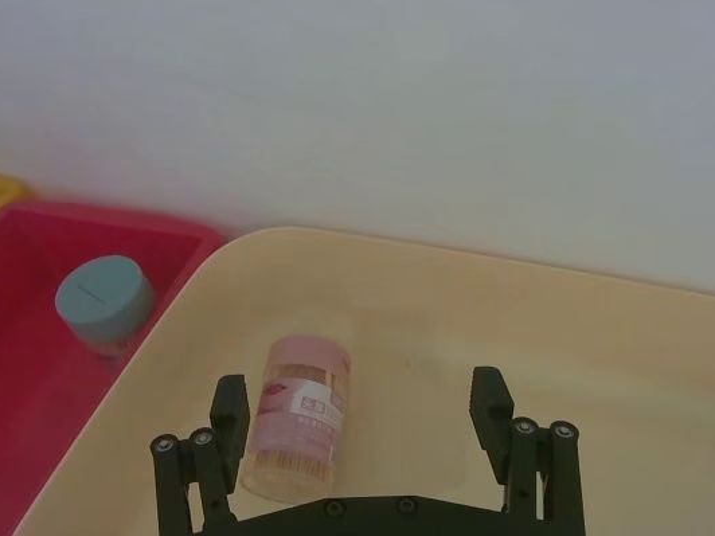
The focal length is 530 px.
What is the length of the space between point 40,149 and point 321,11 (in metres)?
0.252

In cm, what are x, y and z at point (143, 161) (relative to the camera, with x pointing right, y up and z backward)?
(-14.2, 7.0, -34.6)

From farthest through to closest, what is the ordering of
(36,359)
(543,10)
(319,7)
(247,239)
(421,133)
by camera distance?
(36,359)
(247,239)
(421,133)
(319,7)
(543,10)

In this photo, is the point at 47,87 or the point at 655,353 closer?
the point at 655,353

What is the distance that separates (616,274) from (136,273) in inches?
10.11

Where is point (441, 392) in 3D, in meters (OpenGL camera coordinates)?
(0.050, -0.075, -0.315)

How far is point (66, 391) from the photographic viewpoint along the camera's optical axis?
0.339m

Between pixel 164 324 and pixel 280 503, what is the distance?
0.375ft

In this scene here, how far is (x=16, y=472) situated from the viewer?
11.97 inches

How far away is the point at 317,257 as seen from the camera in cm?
32.0

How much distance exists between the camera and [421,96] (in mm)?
243

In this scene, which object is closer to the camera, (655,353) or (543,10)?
(543,10)

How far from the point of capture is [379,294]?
325mm

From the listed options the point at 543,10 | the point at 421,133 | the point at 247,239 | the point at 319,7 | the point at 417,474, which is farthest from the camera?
the point at 247,239

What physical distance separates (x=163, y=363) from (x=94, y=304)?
49 millimetres

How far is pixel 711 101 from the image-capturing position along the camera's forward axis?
20.1 cm

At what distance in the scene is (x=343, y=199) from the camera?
30.9 centimetres

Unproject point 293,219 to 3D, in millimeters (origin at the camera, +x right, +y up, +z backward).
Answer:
(-41, 30, -335)

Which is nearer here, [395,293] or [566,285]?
[566,285]

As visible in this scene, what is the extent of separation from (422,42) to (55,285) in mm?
333

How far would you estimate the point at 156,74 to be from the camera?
29.3 cm

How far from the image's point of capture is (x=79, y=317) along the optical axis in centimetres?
27.3

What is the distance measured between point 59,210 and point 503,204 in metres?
0.293
